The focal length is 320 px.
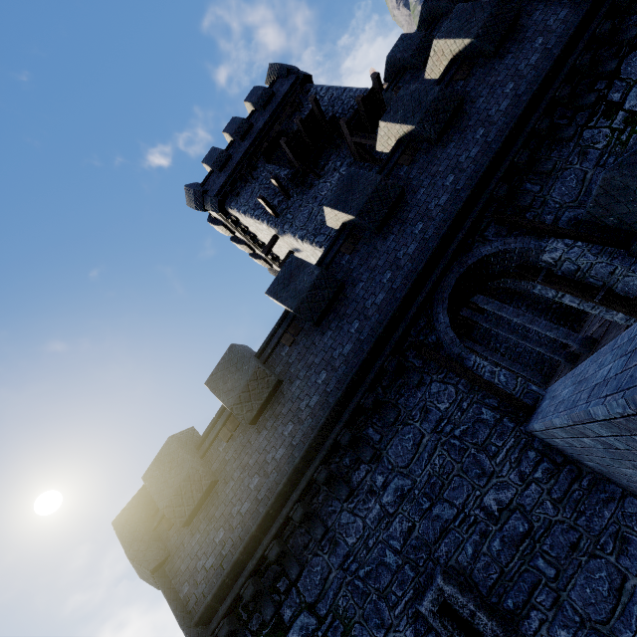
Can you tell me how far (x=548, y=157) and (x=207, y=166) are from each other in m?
19.6

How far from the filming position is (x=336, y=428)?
7383mm

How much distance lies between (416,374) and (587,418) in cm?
454

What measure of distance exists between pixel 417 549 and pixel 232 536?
4.21 metres

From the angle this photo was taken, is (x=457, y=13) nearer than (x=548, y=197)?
No

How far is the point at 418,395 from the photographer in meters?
7.26

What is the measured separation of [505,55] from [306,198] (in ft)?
34.0

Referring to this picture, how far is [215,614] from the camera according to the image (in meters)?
7.23

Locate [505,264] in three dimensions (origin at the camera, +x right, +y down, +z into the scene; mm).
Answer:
(4729, -1374, 8070)

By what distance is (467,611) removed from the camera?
218 inches

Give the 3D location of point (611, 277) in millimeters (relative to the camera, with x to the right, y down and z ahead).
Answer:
(6058, -854, 6582)

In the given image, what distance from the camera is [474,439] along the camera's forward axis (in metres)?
6.53

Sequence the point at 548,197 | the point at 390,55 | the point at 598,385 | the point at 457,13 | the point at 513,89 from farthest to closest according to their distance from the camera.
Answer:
1. the point at 390,55
2. the point at 457,13
3. the point at 513,89
4. the point at 548,197
5. the point at 598,385

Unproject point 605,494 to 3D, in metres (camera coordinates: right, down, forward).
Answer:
(4.93, 3.01, 5.46)

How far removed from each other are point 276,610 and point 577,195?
11377 mm

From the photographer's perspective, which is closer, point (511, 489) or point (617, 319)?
point (511, 489)

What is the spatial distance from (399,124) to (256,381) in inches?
317

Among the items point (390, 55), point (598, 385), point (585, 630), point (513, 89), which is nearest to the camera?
point (598, 385)

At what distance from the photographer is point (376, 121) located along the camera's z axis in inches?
652

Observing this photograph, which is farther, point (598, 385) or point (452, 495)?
point (452, 495)

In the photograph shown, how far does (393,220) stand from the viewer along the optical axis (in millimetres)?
8516

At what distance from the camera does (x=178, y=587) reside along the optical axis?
25.1 ft

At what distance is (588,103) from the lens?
7.66 metres
